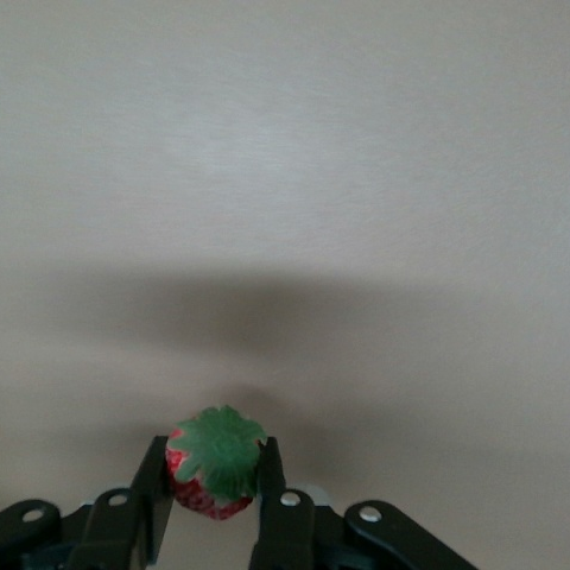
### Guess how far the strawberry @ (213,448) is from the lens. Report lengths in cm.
Close to 13.8 cm.

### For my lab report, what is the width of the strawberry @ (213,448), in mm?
I'd estimate 27 mm.

